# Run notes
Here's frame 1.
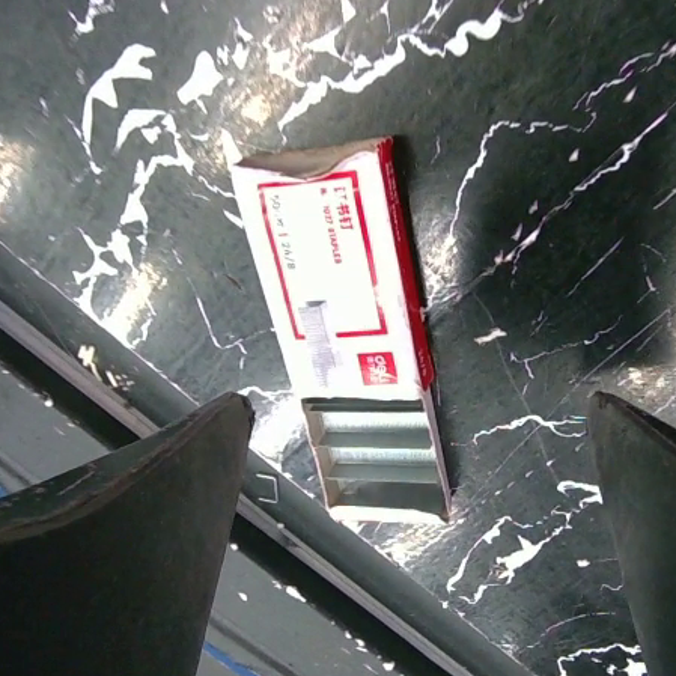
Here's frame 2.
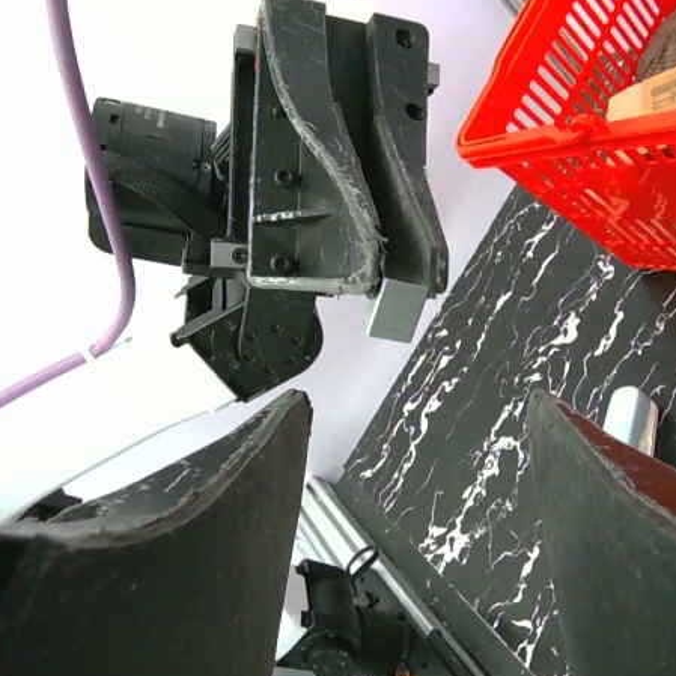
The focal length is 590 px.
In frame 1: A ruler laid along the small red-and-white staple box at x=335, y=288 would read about 11.2 cm.
